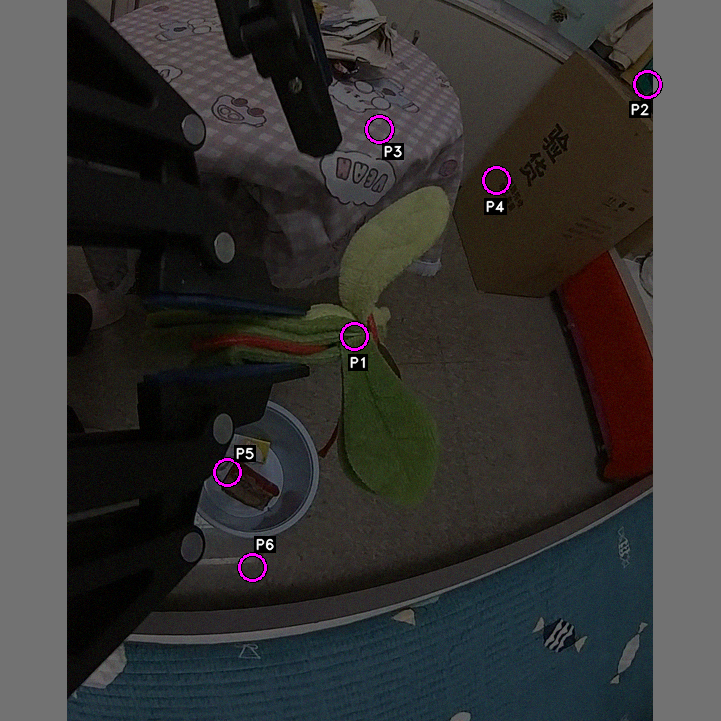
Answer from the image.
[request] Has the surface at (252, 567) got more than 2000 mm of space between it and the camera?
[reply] No.
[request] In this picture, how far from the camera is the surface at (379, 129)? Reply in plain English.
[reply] Seen from the camera, the surface at (379, 129) lies at a depth of 369 mm.
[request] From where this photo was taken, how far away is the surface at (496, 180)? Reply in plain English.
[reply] The estimated depth of the surface at (496, 180) from the camera is 1177 mm.
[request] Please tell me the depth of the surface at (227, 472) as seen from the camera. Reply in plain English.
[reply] From the lens, the surface at (227, 472) is about 783 mm away.
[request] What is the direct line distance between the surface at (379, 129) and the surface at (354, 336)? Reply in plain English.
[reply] The actual distance between the surface at (379, 129) and the surface at (354, 336) is close to 346 mm.
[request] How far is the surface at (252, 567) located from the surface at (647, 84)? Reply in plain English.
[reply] A straight line from the surface at (252, 567) to the surface at (647, 84) would be 1816 mm long.
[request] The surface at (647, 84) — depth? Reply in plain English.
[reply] Looking through the camera, the surface at (647, 84) is about 753 mm away.
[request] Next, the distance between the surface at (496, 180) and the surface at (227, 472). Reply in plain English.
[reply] Between the surface at (496, 180) and the surface at (227, 472), the distance is 1215 mm.
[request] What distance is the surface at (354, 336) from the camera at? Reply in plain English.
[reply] From the lens, the surface at (354, 336) is about 125 mm away.
